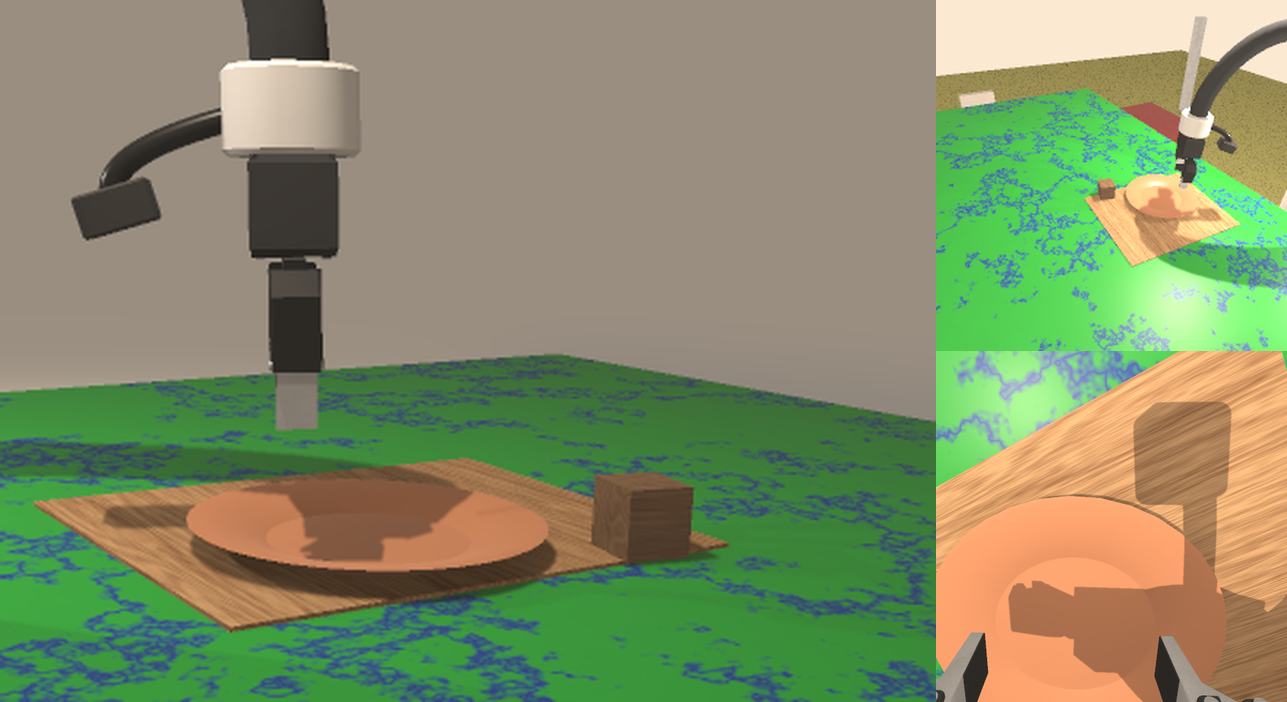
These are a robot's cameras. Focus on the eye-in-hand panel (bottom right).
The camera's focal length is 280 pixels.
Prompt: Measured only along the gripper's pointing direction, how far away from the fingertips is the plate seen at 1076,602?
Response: 2.7 inches

